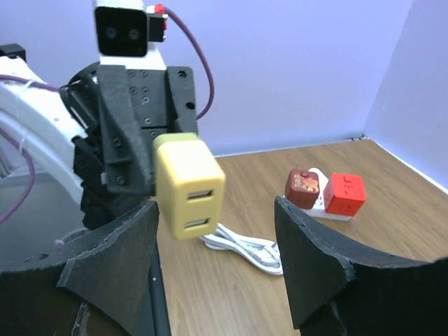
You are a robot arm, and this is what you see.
> Measure the sideways offset of the small yellow cube-shaped plug from the jaws.
Left: 1.1 cm.
